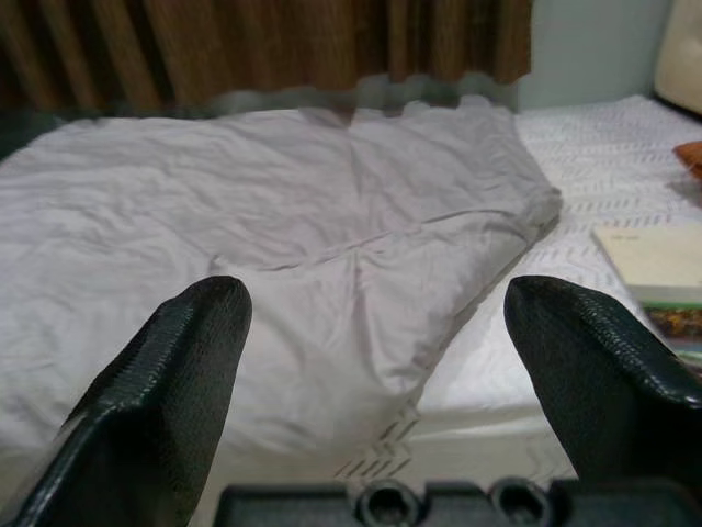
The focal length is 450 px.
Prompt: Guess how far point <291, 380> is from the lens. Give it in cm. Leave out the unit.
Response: 42.7

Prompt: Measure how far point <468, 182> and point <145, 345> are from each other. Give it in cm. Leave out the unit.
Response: 80.2

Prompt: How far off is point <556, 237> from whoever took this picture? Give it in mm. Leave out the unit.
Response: 683

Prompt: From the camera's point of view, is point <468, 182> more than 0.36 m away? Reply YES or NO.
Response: YES.

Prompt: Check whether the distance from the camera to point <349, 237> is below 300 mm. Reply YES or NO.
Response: NO.

